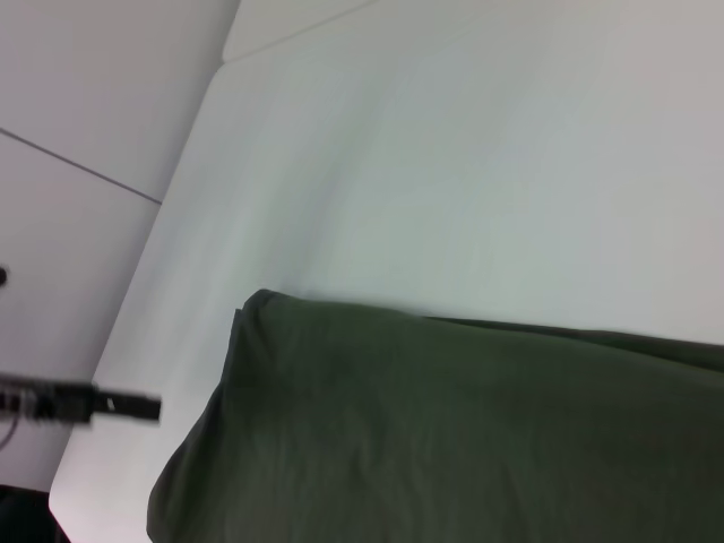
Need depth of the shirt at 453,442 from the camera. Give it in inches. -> 14.4
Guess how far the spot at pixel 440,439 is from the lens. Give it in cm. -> 37.2
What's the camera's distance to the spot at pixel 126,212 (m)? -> 0.917
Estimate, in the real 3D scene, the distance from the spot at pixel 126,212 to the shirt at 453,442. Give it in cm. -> 68.5
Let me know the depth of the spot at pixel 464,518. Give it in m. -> 0.343
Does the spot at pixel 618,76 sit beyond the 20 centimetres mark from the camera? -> yep
